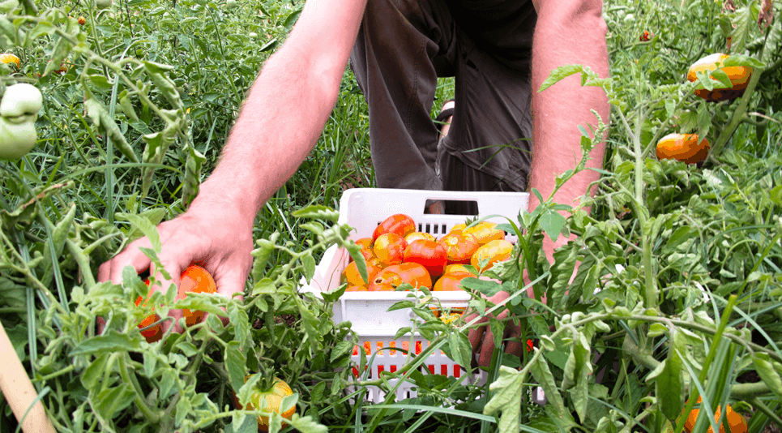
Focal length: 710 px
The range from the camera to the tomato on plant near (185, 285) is 72.2 centimetres.
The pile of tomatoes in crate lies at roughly 114.7 centimetres from the camera.
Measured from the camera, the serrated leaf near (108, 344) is 54.4 centimetres away.
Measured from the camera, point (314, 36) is 122.6 centimetres away.
